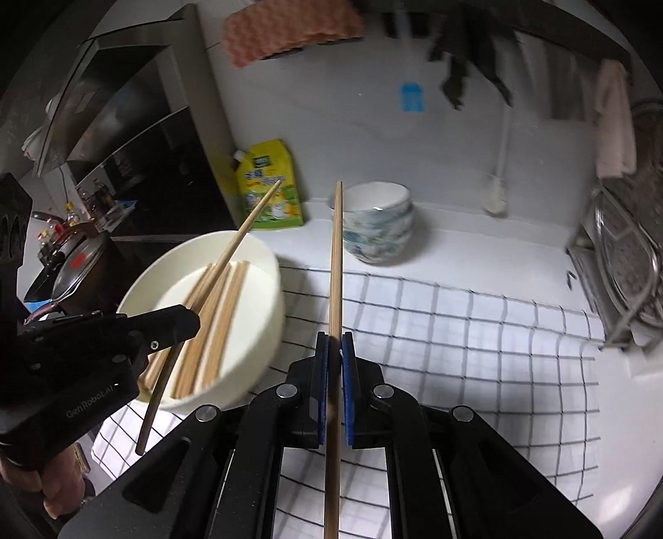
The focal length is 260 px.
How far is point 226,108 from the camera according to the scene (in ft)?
1.218

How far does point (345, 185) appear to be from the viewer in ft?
1.426

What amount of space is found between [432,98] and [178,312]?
0.395m

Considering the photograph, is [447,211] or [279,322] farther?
[447,211]

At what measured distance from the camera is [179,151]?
1.213ft

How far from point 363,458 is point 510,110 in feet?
1.568

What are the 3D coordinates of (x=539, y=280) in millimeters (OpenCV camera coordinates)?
(333, -4, 310)

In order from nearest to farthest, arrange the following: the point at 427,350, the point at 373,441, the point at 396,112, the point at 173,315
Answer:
the point at 373,441 < the point at 173,315 < the point at 427,350 < the point at 396,112

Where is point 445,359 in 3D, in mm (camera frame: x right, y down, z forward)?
(130, 89, 266)

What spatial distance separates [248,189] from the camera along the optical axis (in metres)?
0.468

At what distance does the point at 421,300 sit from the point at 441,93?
298 millimetres

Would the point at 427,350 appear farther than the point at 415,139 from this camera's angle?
No

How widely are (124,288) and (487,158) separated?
0.680 meters

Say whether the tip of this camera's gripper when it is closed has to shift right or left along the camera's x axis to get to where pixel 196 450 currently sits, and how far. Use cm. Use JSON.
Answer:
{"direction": "left", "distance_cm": 3.8}

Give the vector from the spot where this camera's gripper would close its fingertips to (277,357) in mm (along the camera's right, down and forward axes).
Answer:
(-69, 56, 173)

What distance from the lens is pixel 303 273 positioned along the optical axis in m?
0.376

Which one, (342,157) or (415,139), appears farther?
(342,157)

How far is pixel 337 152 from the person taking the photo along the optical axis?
39.2 centimetres

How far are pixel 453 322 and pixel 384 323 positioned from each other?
0.088 metres

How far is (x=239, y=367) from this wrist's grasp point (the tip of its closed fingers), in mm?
135

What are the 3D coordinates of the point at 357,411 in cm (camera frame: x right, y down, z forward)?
(0.8, 4.1, 7.4)

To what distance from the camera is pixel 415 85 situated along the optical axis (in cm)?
22.9

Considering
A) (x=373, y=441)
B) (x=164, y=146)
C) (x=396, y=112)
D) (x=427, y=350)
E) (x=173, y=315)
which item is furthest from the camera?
(x=164, y=146)

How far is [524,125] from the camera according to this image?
241mm

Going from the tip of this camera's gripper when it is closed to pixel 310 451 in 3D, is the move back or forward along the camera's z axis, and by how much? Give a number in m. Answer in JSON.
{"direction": "forward", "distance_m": 0.091}

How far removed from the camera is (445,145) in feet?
1.059

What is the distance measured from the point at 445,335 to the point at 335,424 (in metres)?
0.229
